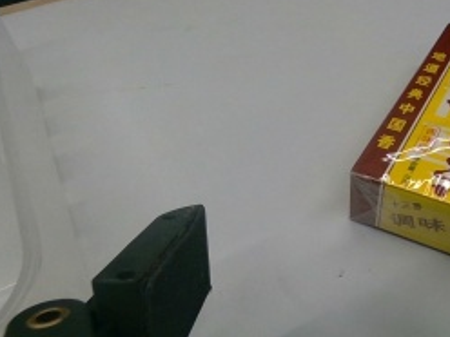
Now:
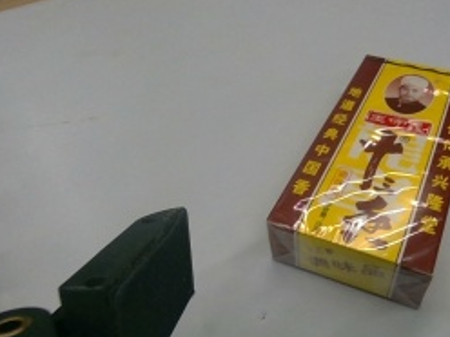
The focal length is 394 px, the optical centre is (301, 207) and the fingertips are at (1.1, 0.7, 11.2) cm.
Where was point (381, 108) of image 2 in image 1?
out of view
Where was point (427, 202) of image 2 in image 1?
out of view
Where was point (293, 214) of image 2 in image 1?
[378, 167]
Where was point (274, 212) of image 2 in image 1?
[359, 164]
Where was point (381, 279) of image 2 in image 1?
out of view
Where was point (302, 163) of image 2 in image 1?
[386, 120]
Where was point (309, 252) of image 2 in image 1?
[393, 208]
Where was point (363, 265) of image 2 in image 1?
out of view
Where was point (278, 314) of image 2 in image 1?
[356, 273]
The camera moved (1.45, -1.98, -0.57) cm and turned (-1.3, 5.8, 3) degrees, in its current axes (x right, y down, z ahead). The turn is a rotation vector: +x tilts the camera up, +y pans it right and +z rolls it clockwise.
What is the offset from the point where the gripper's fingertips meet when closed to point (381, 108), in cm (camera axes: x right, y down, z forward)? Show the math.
Match in image 1: out of view, so can't triangulate
Depth by eye ≈ 17.3 cm
Right of the camera = (x - centre x) · depth / focal length = (381 - 301) · 17.3 / 394 = 3.5 cm
Down from the camera = (y - centre y) · depth / focal length = (108 - 207) · 17.3 / 394 = -4.3 cm
From the fingertips = (right, down, depth) - fingertips = (3.5, -4.3, 17.3) - (1.1, 0.7, 11.2) = (2.4, -5.0, 6.1) cm
Between the fingers? no
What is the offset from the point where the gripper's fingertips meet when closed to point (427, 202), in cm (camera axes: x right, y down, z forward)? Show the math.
Match in image 1: out of view, so can't triangulate
Depth by eye ≈ 13.9 cm
Right of the camera = (x - centre x) · depth / focal length = (427 - 301) · 13.9 / 394 = 4.4 cm
Down from the camera = (y - centre y) · depth / focal length = (202 - 207) · 13.9 / 394 = -0.2 cm
From the fingertips = (right, down, depth) - fingertips = (4.4, -0.2, 13.9) - (1.1, 0.7, 11.2) = (3.3, -0.9, 2.7) cm
Between the fingers? no
